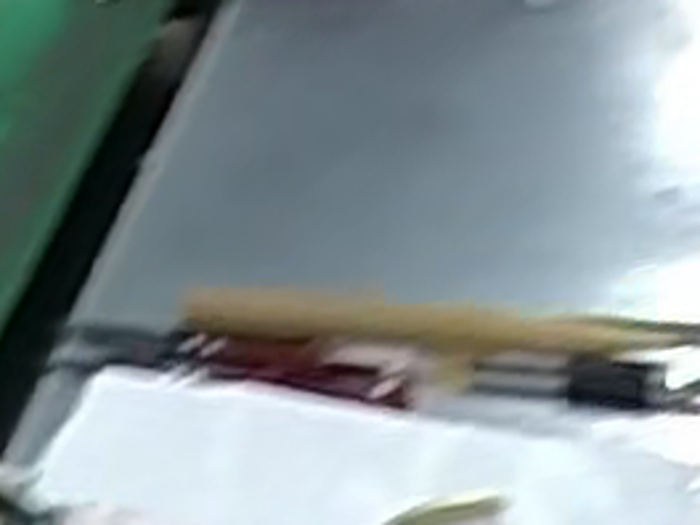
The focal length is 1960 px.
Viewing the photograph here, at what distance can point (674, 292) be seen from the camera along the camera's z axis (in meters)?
0.810

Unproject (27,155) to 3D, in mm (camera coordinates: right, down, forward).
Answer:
(-122, -41, 749)

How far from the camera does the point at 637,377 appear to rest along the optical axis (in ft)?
2.081

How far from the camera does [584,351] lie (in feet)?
2.088

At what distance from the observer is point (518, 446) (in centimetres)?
60.1

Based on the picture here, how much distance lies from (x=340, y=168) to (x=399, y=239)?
0.131 ft

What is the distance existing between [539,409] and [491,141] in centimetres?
18.6

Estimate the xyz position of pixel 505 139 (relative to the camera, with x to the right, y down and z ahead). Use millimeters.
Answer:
(62, -49, 786)

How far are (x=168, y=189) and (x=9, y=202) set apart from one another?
0.059m

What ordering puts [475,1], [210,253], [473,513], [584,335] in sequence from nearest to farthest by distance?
[473,513] < [584,335] < [210,253] < [475,1]

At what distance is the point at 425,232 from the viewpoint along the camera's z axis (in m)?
0.782

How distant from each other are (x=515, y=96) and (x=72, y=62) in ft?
0.607

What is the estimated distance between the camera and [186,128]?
2.479 feet

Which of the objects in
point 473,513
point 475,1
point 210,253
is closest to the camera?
point 473,513

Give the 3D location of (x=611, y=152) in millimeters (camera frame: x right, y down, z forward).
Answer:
(107, -45, 799)

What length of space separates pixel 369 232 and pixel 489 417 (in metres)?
0.173

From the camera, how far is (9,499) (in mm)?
564

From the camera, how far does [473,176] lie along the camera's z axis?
0.782 m

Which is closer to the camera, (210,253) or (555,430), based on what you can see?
(555,430)

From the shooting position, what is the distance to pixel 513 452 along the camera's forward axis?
59.8 centimetres

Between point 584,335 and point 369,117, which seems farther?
point 369,117

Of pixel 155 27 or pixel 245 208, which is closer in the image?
pixel 245 208

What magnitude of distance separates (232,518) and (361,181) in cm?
22.3
